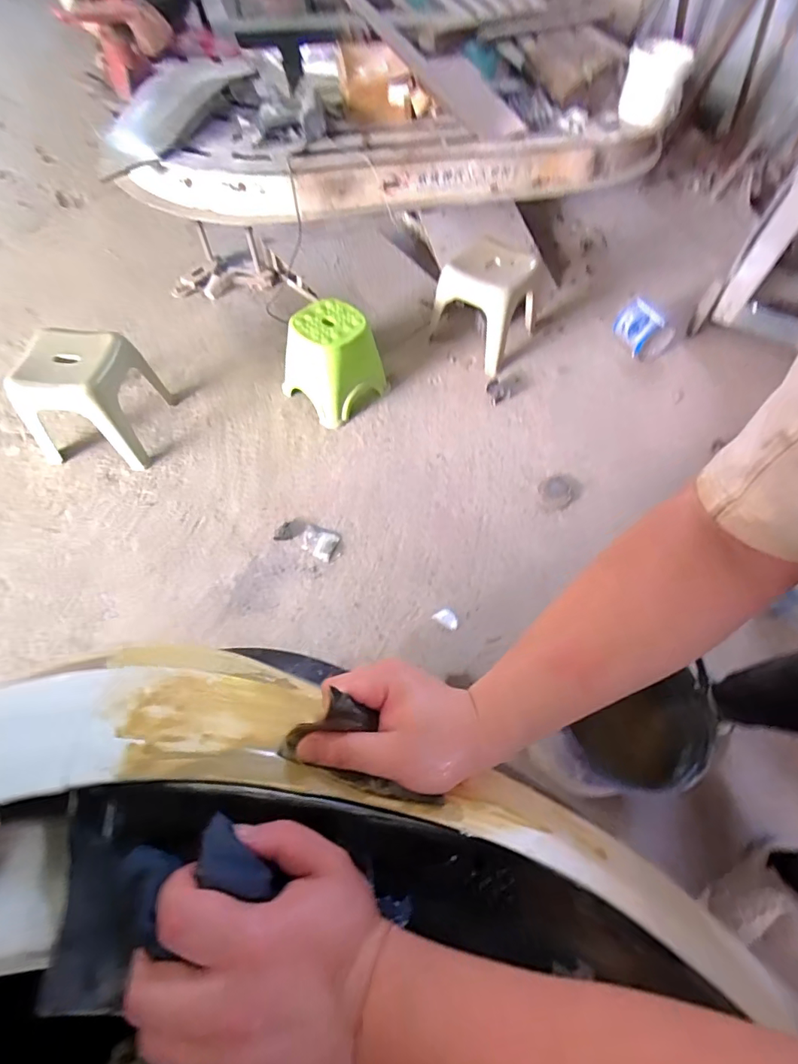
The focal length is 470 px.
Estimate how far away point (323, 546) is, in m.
1.393
